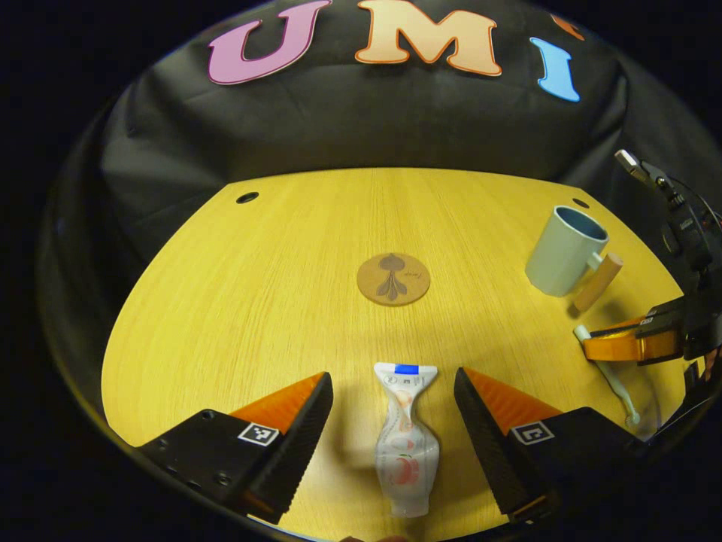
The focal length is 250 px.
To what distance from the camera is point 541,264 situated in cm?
21.4

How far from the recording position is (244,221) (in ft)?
1.236

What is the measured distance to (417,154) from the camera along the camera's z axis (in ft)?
1.608

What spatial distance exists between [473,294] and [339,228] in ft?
0.674

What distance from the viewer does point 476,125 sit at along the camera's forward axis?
412 millimetres

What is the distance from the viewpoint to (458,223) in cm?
32.9

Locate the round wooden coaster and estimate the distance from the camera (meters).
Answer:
(392, 278), 0.249 meters

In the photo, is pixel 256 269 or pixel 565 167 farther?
pixel 565 167

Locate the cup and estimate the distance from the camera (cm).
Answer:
(564, 252), 17.7 cm

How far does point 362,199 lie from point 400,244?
0.149 metres

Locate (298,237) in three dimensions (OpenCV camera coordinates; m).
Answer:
(-0.088, -0.052, 0.325)

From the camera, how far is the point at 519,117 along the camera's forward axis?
370mm

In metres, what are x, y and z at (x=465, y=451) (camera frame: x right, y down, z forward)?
(0.070, 0.151, 0.116)

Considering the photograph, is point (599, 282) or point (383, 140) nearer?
point (599, 282)

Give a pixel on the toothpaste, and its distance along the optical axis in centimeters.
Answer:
[402, 436], 11.9 centimeters

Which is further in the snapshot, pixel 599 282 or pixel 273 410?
pixel 599 282

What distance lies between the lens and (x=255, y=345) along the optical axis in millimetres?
202

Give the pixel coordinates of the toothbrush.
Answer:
(609, 376)

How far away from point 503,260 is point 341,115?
1.500 ft

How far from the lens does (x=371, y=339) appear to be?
202 millimetres

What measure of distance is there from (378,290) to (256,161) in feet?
1.653
